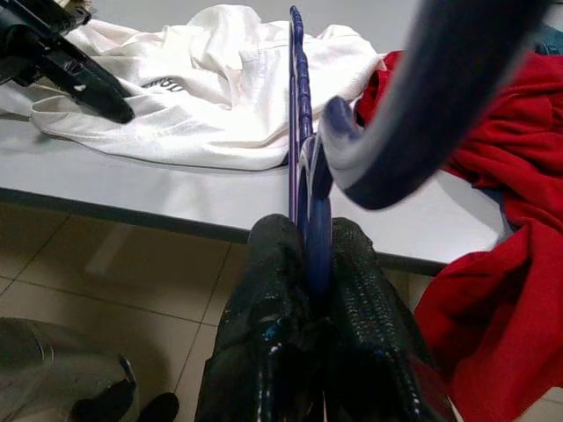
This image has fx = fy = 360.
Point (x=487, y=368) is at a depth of 7.4 inches.
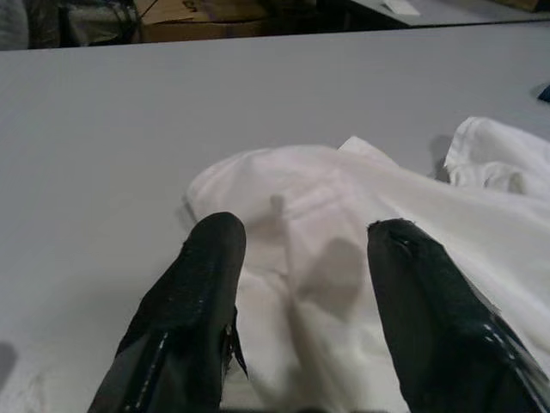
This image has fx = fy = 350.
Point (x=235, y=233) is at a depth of 3.5 inches.
